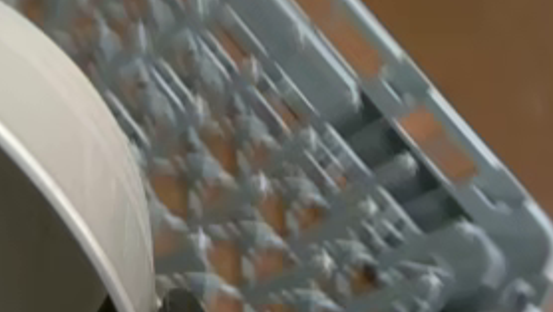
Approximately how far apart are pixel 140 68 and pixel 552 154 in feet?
1.216

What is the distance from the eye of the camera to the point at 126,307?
0.254 ft

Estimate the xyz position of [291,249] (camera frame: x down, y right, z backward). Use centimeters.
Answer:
(6.0, 0.7, -43.8)

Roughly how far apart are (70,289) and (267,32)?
1.170 ft

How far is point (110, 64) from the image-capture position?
0.405 metres

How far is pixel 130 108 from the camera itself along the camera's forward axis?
40.1 cm

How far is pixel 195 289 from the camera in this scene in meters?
0.385

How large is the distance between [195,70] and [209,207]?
9.6cm

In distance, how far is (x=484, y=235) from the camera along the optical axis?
1.582 feet

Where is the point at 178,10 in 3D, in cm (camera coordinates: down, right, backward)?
(-10.3, -7.0, -45.0)

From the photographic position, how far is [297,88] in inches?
18.67

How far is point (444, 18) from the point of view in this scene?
59.0 cm

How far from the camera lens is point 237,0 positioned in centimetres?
46.5

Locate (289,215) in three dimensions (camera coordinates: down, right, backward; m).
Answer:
(0.039, 0.006, -0.446)

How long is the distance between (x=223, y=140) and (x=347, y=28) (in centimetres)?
11.6

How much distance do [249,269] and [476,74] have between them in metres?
0.300

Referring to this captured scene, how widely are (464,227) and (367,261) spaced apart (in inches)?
2.82

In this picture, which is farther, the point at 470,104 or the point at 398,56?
the point at 470,104

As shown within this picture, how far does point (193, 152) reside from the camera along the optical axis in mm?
418
